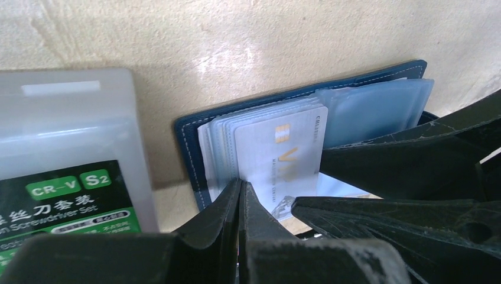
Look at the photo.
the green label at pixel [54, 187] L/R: left
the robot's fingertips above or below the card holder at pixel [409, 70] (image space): below
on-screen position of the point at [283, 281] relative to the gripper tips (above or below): below
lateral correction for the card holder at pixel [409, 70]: right
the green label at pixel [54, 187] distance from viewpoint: 72 mm
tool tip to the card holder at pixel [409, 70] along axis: 61 mm
